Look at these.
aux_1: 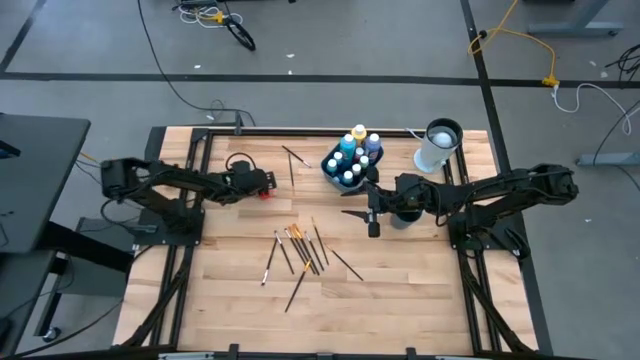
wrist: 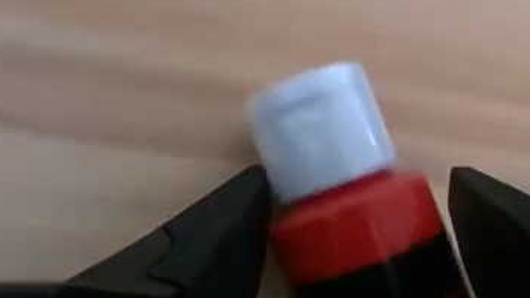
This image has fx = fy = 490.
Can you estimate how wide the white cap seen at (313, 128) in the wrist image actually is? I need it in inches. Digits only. 1.0
